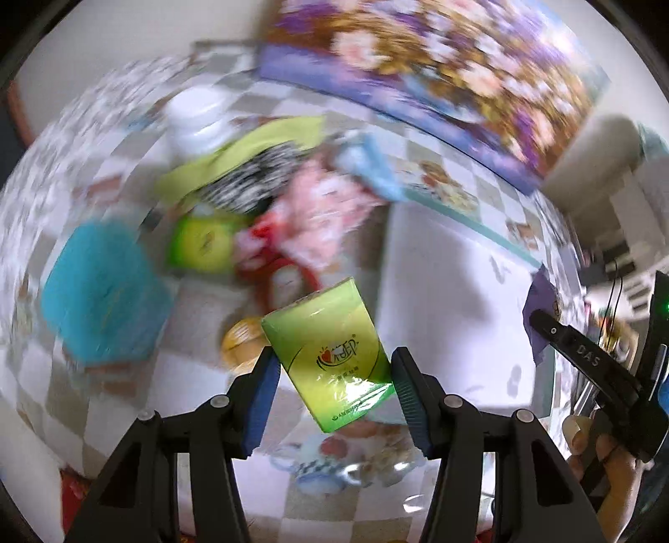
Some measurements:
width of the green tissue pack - 0.043 m
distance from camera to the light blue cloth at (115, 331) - 0.105 m
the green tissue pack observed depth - 0.107 m
